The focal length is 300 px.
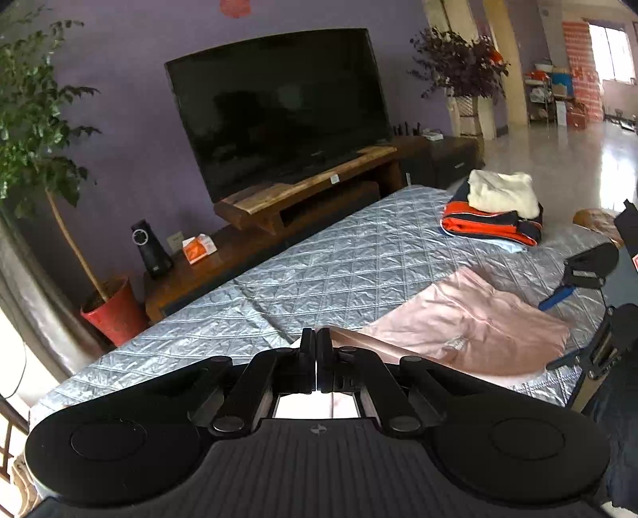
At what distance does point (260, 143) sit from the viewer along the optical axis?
1.196 meters

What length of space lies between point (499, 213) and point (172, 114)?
135.6cm

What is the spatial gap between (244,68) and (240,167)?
439 mm

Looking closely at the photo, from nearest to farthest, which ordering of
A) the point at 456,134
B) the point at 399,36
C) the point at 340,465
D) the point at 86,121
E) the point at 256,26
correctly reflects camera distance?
the point at 340,465 < the point at 86,121 < the point at 256,26 < the point at 399,36 < the point at 456,134

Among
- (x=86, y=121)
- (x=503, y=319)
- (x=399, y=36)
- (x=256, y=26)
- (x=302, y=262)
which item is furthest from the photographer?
(x=399, y=36)

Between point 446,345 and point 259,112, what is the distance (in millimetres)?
1161

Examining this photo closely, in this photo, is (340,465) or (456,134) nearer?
(340,465)

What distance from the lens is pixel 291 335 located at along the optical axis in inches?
19.35

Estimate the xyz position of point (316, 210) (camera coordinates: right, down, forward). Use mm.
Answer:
(-3, -246, 1263)

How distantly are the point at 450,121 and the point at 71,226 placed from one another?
272.4 cm

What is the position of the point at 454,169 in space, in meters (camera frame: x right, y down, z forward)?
(0.893, -0.642, 1.733)

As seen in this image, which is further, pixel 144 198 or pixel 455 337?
pixel 144 198

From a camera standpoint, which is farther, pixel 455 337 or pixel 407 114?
pixel 407 114

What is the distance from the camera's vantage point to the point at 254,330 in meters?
0.527

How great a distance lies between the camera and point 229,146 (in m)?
1.125

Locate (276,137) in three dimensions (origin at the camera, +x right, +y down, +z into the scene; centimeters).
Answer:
(-17.9, -57.4, 122.3)

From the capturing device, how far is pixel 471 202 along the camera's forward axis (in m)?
0.506

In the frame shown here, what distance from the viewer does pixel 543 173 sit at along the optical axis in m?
1.746

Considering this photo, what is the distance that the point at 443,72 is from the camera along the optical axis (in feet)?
5.782

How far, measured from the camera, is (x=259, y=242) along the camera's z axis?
119.4cm

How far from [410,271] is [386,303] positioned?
9.4 cm

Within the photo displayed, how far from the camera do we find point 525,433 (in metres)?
0.048

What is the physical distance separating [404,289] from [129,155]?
1.292 m
